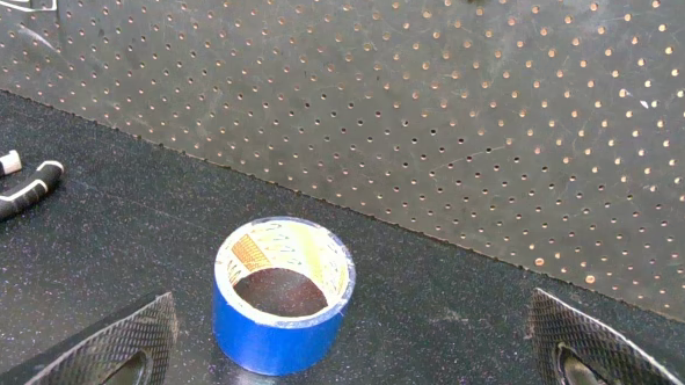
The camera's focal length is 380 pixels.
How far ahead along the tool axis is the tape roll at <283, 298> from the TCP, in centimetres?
approximately 13 centimetres

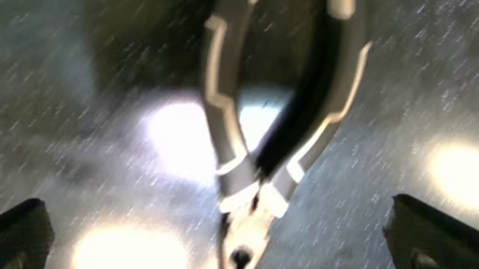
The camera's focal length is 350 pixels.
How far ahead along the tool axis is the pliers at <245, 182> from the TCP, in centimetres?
approximately 4 centimetres

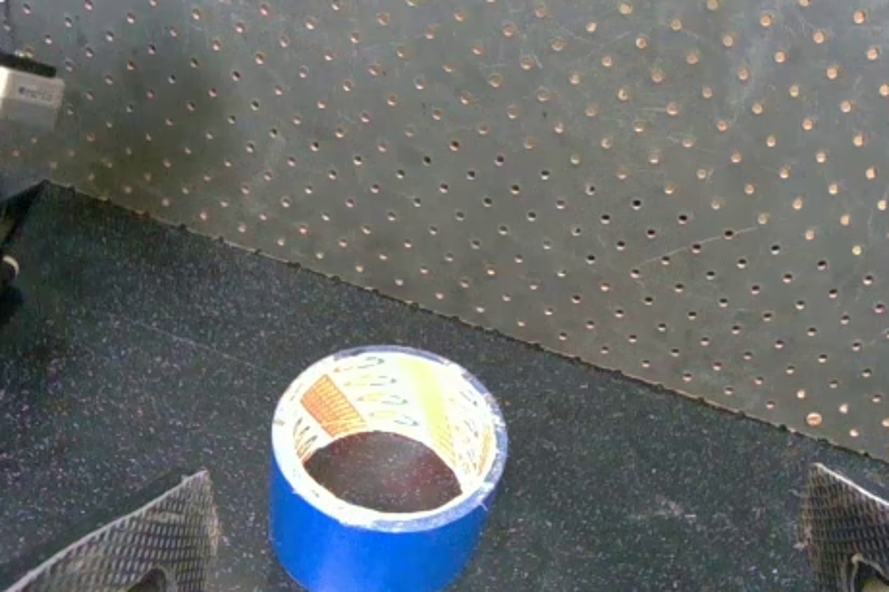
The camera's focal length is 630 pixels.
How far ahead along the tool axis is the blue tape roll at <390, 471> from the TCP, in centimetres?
approximately 14 centimetres

